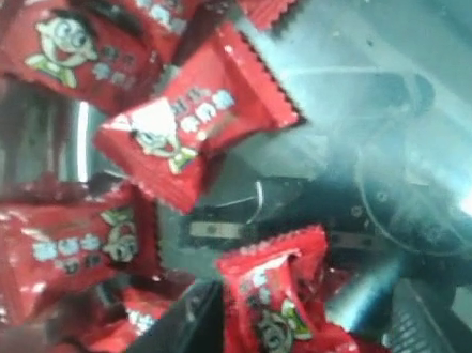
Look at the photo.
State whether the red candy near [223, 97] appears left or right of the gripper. Left
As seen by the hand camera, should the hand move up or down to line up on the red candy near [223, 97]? Up
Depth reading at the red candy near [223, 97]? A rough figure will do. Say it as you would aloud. Thirteen centimetres
